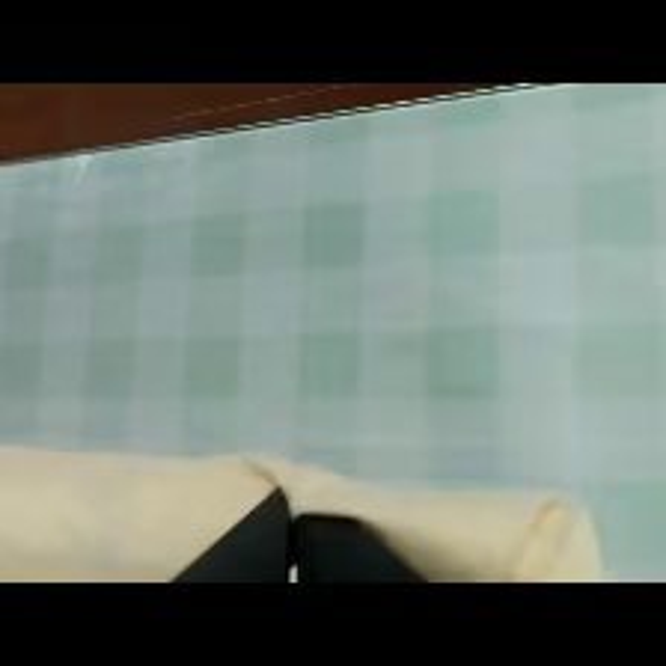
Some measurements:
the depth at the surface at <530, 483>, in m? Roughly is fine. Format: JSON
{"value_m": 0.37}
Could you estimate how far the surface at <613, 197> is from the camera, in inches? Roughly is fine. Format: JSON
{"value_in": 15}
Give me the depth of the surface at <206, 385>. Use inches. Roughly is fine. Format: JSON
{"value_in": 18}
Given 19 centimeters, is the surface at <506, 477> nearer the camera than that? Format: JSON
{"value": false}
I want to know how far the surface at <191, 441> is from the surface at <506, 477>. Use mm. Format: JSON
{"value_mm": 197}
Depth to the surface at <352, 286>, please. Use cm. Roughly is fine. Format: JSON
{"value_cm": 42}
